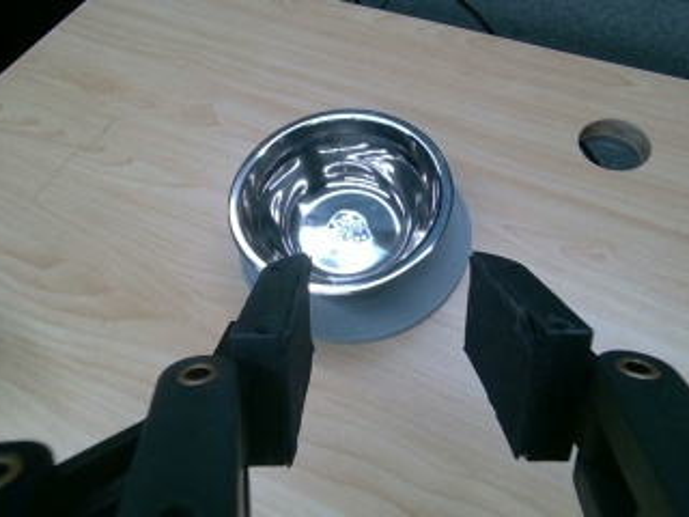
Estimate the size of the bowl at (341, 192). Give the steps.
True size ≈ 13.5 cm
Edges: (229, 202), (451, 202)
Apparent size = 451 - 229 = 222 px
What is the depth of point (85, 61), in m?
0.46
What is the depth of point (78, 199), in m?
0.37
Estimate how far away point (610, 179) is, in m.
0.33
